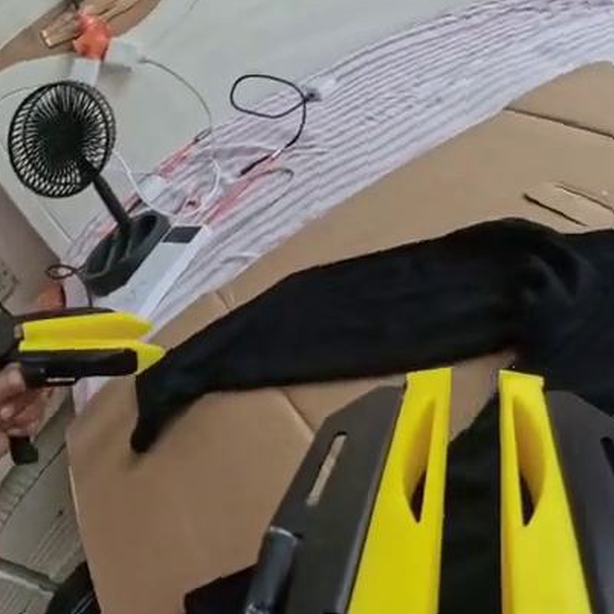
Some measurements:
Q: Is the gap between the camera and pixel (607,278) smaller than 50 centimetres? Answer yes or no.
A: Yes.
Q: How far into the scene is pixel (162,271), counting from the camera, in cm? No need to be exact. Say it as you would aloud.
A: Seventy-one centimetres.
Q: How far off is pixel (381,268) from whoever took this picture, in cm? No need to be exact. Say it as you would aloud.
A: Forty-four centimetres.
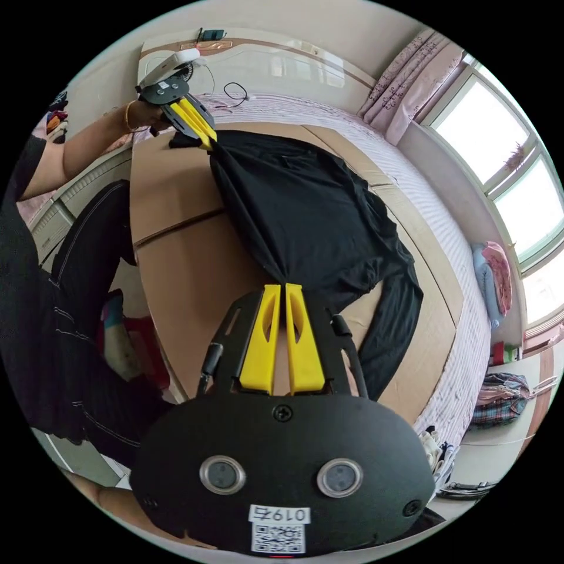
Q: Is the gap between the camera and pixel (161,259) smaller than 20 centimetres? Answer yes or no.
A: No.
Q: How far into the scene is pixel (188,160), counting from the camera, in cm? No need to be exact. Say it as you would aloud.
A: Thirty-six centimetres.
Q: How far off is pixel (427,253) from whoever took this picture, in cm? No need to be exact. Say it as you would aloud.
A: Fifty-four centimetres.
